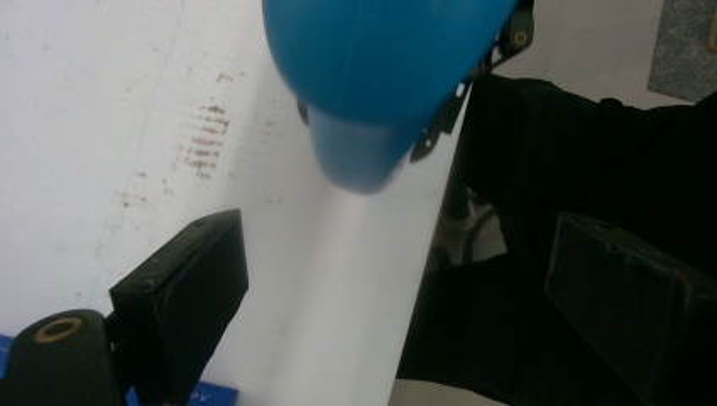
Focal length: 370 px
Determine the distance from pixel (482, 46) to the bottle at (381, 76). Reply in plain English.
My estimate is 2.1 cm.
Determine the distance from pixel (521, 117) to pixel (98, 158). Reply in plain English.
My estimate is 48.3 cm.
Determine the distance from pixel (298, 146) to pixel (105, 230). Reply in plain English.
My estimate is 20.1 cm.
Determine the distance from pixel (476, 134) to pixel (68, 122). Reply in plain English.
My estimate is 47.9 cm.
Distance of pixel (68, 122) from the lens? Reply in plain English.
The depth is 35.4 cm.
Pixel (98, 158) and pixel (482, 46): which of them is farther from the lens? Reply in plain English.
I think pixel (98, 158).
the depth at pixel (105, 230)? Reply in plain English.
That's 34.9 cm.
